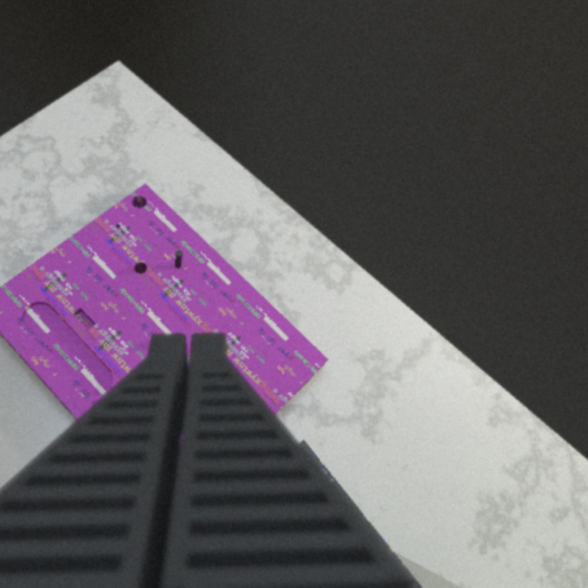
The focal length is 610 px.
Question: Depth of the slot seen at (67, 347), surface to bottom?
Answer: approximately 0.6 cm

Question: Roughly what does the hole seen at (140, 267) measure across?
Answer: approximately 1.1 cm

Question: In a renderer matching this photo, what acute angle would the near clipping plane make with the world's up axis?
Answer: approximately 63 degrees

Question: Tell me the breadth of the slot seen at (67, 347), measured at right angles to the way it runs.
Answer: approximately 2.4 cm

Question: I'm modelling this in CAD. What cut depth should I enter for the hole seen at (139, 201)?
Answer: approximately 1.7 cm

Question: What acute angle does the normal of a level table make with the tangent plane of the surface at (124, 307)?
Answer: approximately 90 degrees

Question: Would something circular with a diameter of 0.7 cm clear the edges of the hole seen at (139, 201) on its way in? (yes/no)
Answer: yes

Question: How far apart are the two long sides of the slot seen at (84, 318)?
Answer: approximately 0.7 cm

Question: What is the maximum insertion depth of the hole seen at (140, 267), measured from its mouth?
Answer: approximately 1.9 cm

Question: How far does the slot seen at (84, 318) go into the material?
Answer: approximately 0.8 cm

